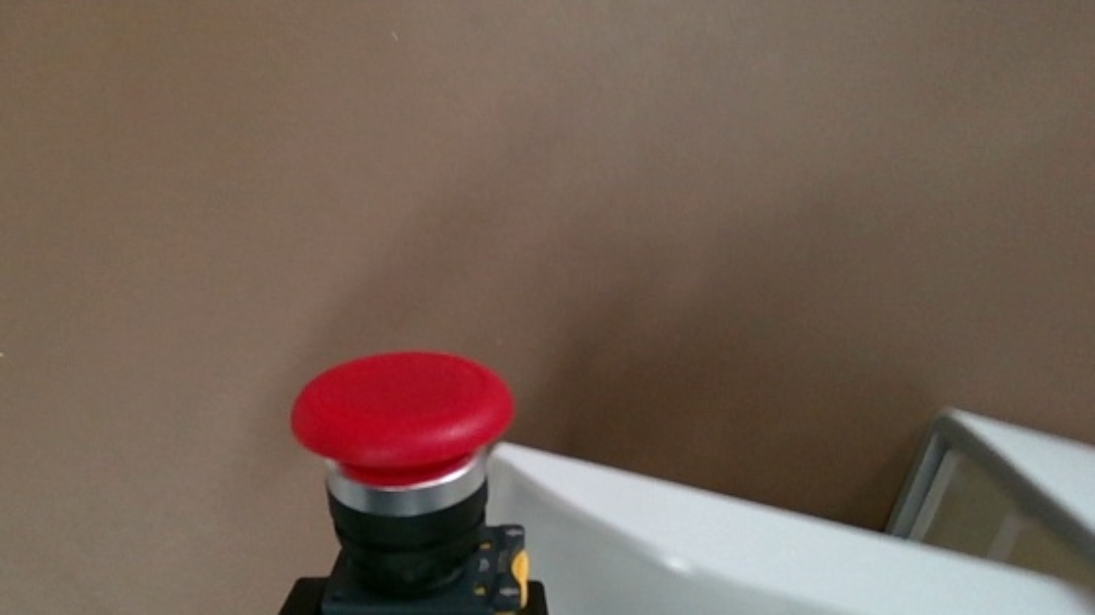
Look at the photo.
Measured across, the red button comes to 4 cm.
